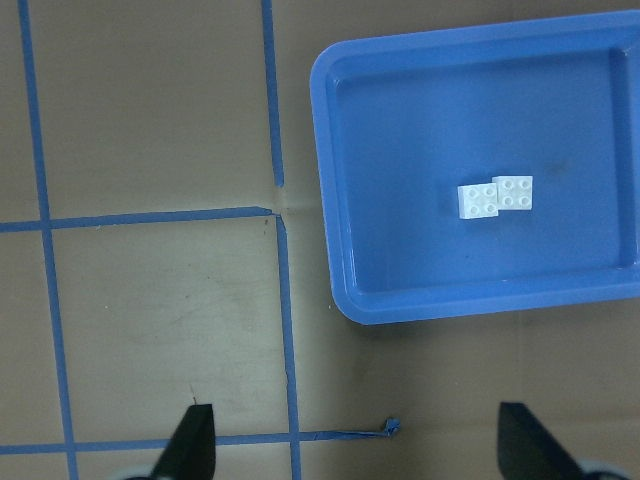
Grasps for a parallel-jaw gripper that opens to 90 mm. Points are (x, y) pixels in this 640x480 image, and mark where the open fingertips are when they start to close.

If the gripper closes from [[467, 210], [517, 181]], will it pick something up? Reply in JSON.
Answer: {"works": false, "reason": "too_narrow"}

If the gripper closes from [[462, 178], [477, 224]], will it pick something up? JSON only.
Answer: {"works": true}

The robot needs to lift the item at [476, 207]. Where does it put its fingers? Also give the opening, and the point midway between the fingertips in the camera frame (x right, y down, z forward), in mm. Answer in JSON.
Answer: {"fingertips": [[487, 168], [496, 224]], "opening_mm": 56, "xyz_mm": [168, -45, 459]}

